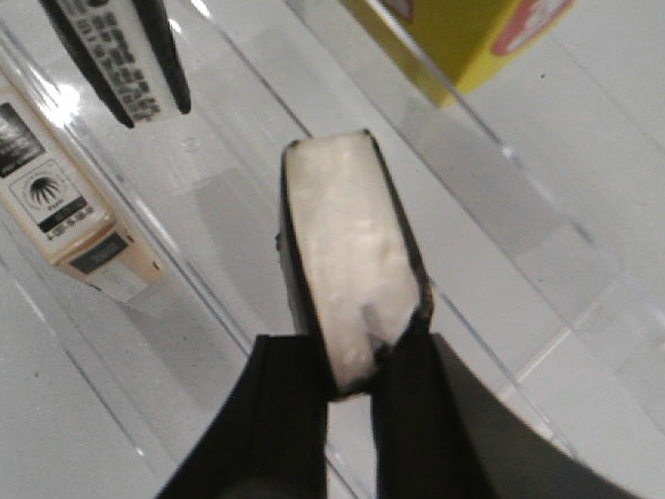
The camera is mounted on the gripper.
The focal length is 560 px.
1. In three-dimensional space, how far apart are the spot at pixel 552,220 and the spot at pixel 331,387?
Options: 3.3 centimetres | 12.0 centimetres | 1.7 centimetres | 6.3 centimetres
6.3 centimetres
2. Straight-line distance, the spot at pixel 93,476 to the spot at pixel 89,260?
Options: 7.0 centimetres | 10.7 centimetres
10.7 centimetres
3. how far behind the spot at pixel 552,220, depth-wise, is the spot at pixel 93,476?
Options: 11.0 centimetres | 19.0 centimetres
11.0 centimetres
